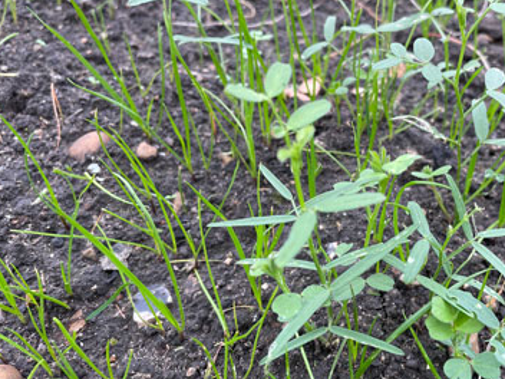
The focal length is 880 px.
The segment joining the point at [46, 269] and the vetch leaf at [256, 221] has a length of 12.4 cm.
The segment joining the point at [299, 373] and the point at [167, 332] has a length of 6.1 cm.
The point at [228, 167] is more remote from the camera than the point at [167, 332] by 7.4 cm.
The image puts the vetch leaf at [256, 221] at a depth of 32.9 cm.
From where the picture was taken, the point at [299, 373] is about 36.4 cm away.
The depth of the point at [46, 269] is 39.6 cm.
